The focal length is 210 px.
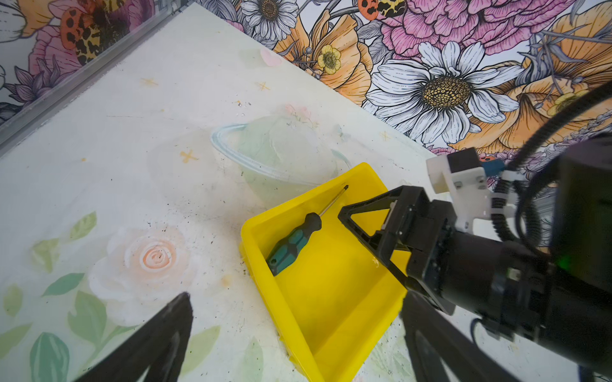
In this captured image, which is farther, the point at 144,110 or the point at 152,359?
the point at 144,110

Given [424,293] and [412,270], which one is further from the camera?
[424,293]

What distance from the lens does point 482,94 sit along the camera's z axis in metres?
0.501

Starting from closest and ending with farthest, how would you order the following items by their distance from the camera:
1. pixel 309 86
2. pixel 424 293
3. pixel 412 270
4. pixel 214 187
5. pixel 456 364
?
pixel 456 364, pixel 412 270, pixel 424 293, pixel 214 187, pixel 309 86

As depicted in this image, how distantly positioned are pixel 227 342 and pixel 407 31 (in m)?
0.589

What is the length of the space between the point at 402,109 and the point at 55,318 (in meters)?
0.695

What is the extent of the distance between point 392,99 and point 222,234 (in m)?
0.515

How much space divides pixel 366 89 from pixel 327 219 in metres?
0.368

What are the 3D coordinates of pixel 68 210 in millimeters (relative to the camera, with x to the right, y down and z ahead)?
(-246, 26, 230)

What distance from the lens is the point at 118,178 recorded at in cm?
26.2

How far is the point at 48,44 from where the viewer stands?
11.16 inches

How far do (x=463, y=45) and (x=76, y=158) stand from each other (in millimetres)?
672

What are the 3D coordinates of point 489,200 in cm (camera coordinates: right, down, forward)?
(16.2, 1.3, 18.2)

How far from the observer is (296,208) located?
261 mm

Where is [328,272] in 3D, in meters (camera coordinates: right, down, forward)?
(0.045, 0.124, 0.322)

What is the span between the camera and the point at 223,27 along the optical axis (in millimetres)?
466

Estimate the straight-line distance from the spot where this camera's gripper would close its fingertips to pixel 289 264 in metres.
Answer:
0.185

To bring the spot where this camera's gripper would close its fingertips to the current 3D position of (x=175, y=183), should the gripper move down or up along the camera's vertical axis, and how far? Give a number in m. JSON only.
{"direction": "up", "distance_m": 0.052}

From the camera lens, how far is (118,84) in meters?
0.312

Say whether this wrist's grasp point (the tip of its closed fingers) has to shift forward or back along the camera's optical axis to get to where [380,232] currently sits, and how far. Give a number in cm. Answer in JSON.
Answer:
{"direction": "forward", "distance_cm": 8.8}

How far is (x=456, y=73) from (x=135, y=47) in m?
0.635

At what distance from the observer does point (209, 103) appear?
36.7 cm

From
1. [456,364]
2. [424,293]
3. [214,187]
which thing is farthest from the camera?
[214,187]

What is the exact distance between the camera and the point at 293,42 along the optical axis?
1.682ft

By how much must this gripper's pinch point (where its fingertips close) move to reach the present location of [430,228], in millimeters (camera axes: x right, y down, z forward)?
(107, -18, 78)

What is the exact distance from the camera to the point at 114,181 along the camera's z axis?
25.9 cm

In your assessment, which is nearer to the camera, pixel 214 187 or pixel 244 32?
pixel 214 187
